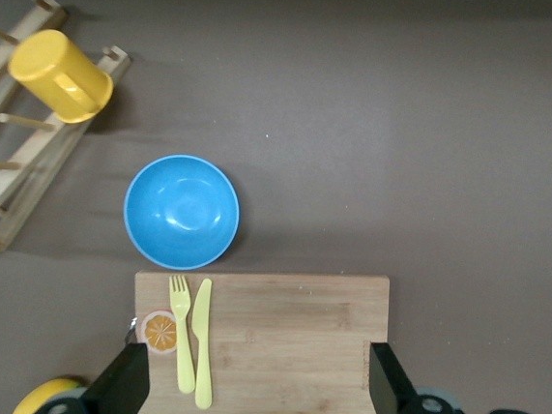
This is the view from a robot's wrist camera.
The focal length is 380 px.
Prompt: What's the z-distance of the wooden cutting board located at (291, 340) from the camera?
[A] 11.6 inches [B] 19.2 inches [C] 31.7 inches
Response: B

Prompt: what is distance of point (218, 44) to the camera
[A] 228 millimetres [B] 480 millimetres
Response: B

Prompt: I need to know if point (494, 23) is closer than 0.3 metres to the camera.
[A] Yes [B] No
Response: B

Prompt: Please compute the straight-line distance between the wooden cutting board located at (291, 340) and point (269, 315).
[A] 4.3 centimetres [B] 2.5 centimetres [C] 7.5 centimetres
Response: A

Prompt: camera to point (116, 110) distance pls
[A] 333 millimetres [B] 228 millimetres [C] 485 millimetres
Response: C

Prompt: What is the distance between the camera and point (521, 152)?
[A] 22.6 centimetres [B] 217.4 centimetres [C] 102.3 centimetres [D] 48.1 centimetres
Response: D

